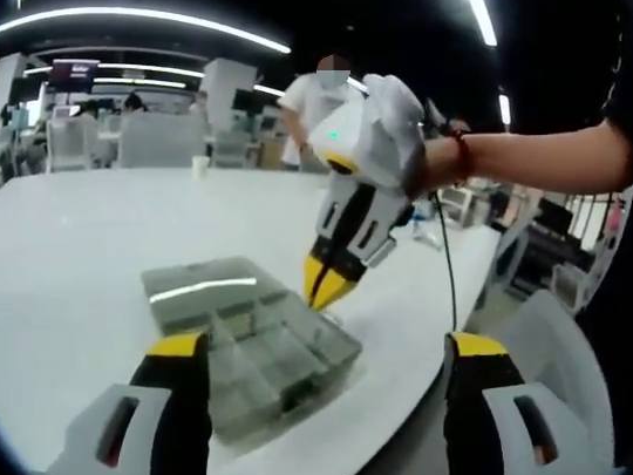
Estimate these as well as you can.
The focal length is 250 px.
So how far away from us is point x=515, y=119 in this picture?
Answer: 3178 mm
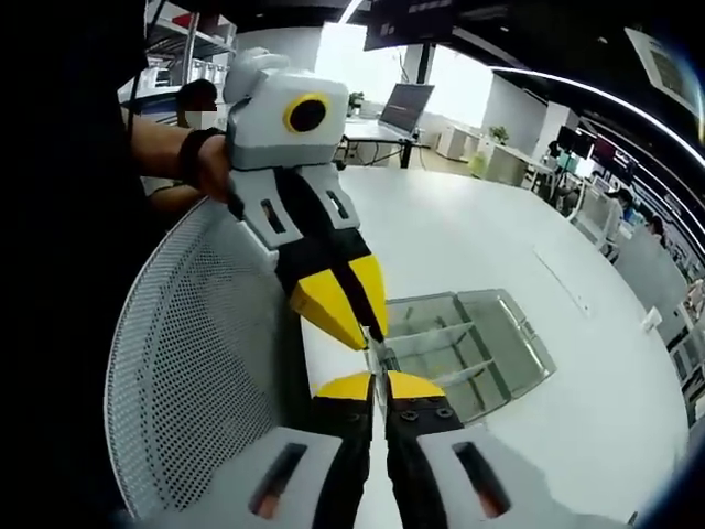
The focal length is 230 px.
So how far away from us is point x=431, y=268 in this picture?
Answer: 400 mm
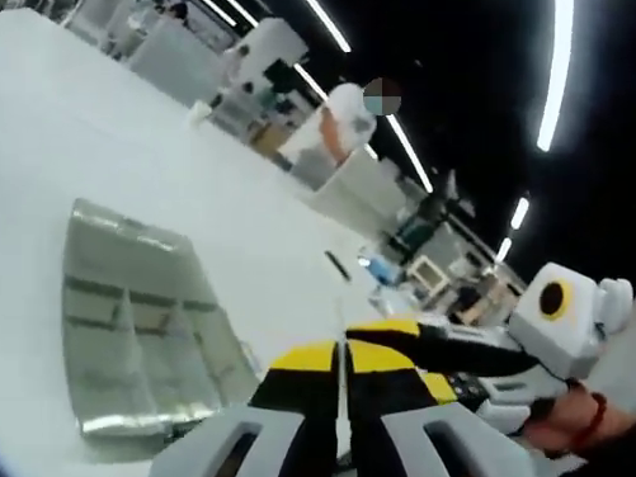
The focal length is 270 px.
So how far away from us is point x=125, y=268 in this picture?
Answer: 217 mm
